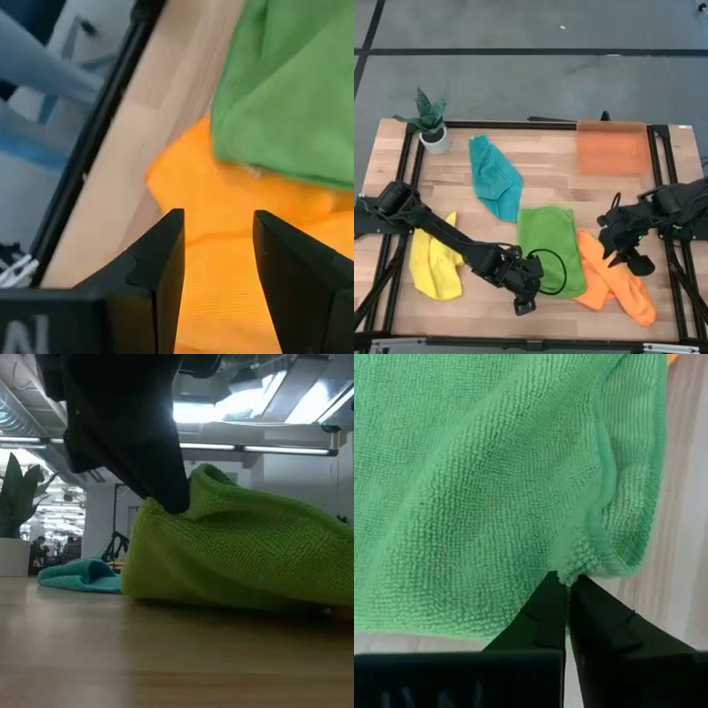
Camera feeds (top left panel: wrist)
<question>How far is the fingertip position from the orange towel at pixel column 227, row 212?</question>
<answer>The orange towel at pixel column 227, row 212 lies roughly 0.134 m from the fingertips.</answer>
